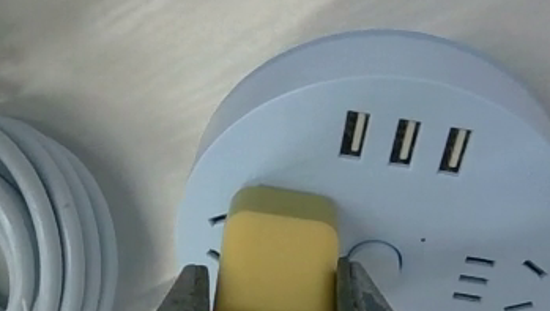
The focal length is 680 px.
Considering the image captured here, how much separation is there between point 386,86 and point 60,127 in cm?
15.1

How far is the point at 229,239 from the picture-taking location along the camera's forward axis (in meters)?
0.15

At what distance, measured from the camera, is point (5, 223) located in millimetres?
228

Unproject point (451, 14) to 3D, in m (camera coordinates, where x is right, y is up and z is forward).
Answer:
(0.055, 0.043, 0.214)

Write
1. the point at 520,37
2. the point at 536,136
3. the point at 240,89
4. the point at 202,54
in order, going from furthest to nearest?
the point at 202,54
the point at 520,37
the point at 240,89
the point at 536,136

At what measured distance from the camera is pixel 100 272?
253 millimetres

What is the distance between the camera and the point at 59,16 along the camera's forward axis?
0.25 meters

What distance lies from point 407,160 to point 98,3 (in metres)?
0.14

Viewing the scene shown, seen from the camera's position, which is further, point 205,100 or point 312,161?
point 205,100

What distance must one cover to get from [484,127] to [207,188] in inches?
2.72

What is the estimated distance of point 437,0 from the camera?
0.21m

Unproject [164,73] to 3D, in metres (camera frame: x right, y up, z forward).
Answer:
(-0.039, 0.029, 0.244)

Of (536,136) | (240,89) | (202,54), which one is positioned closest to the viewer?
(536,136)

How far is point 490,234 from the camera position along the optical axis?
0.546ft

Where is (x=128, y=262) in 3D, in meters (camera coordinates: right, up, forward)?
(-0.057, -0.042, 0.265)

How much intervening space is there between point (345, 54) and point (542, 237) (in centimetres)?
6.6

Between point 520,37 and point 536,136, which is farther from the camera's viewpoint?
point 520,37

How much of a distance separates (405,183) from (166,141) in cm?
11.2

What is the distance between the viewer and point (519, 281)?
0.566 ft

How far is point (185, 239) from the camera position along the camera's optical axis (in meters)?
0.18

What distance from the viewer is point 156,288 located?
0.26 metres
